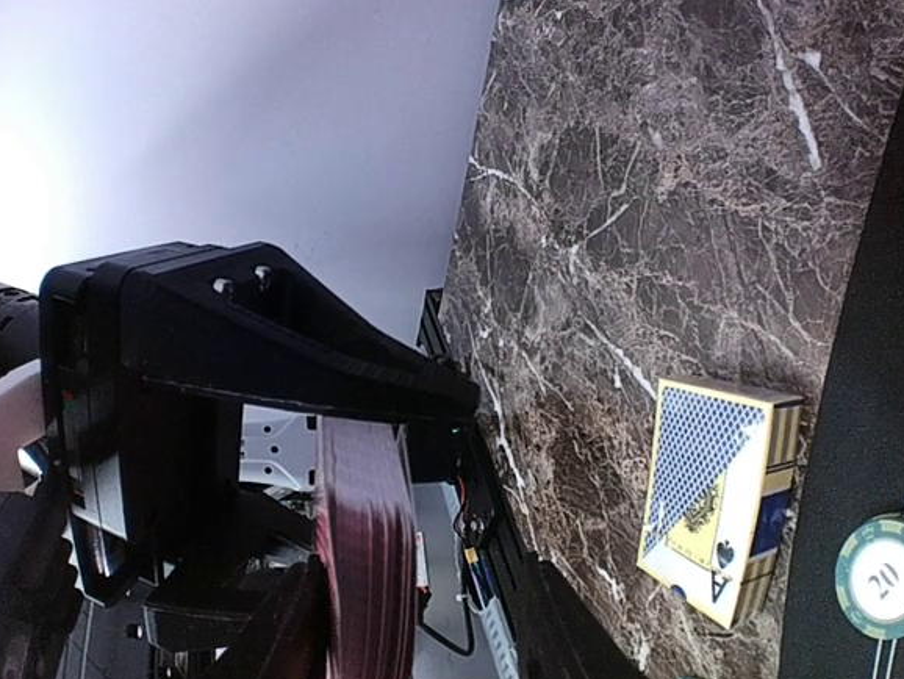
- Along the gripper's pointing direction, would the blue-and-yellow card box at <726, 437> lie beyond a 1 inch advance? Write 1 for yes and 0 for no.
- 1
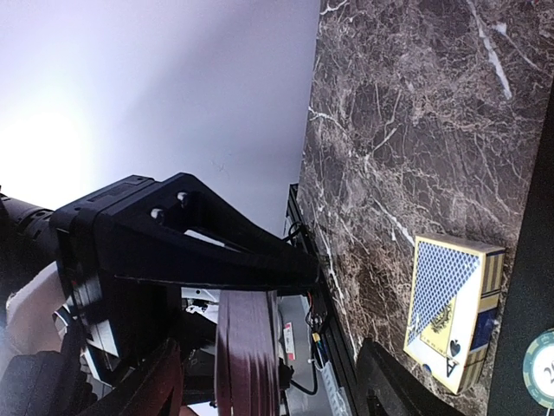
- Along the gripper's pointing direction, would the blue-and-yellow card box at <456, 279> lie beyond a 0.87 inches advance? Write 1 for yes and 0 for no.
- 1
